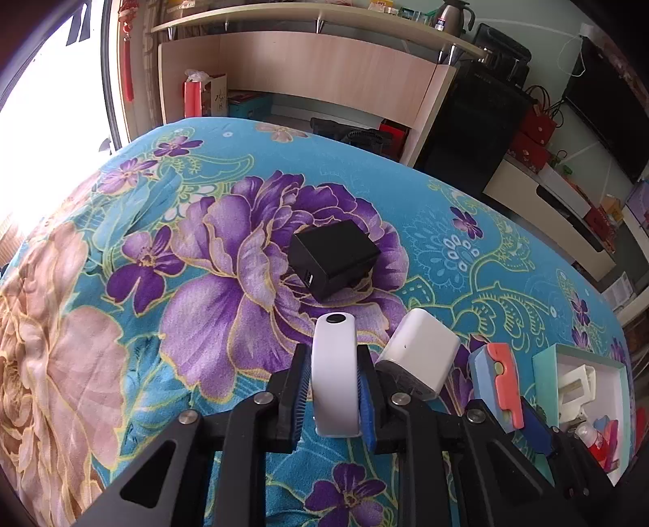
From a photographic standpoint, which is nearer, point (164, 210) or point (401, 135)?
point (164, 210)

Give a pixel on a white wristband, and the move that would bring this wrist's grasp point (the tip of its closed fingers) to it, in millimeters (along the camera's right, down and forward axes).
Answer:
[334,365], offset (2, -2, -31)

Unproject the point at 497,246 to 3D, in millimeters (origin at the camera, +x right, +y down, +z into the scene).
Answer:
(191, -45, 234)

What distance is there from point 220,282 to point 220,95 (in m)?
1.26

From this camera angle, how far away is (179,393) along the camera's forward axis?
0.358 feet

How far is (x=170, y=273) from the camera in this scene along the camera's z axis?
5.81 inches

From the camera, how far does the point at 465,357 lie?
161 mm

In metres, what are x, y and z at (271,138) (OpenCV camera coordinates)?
(-0.074, -0.187, 0.271)

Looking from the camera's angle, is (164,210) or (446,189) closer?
(164,210)

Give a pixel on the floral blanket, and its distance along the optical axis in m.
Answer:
(202, 324), 0.136 m

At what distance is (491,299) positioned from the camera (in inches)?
7.64

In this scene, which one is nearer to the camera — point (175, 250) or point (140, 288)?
point (140, 288)

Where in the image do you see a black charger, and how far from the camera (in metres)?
(333, 255), 0.154 metres

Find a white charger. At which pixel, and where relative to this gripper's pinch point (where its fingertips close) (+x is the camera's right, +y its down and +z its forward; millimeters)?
[422, 357], offset (52, 5, -1)

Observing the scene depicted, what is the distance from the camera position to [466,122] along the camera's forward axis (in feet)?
2.55

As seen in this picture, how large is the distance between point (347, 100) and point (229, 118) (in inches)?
40.46

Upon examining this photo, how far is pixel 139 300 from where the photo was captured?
5.19 inches

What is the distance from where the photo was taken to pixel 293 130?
29.9 cm

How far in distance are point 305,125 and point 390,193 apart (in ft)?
4.44

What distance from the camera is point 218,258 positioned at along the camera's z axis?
0.16 m

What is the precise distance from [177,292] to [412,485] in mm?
162
